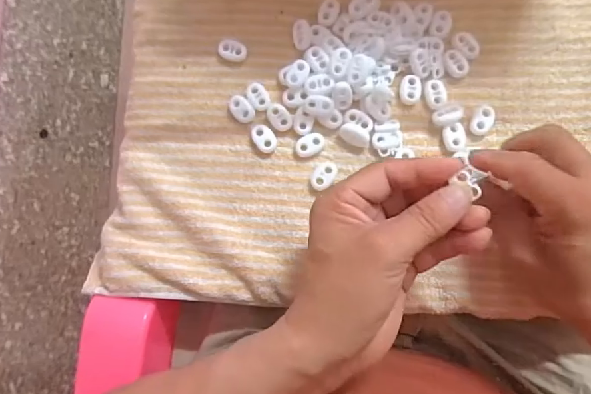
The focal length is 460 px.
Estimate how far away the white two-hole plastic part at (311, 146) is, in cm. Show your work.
Opposite edges: (294, 145), (324, 145)
Actual size ≈ 2.2 cm
Apparent size = 324 − 294 = 30 px
Depth = focal length × actual size ÷ apparent size = 460 × 2.2 ÷ 30 = 33.7 cm
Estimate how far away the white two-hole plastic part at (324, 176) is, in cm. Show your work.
Opposite edges: (324, 162), (324, 190)
Actual size ≈ 2.0 cm
Apparent size = 190 − 162 = 28 px
Depth = focal length × actual size ÷ apparent size = 460 × 2.0 ÷ 28 = 32.9 cm
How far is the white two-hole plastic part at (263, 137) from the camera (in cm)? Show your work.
Opposite edges: (263, 124), (264, 154)
Actual size ≈ 2.2 cm
Apparent size = √((264 − 263)² + (154 − 124)²) = 30 px
Depth = focal length × actual size ÷ apparent size = 460 × 2.2 ÷ 30 = 33.7 cm
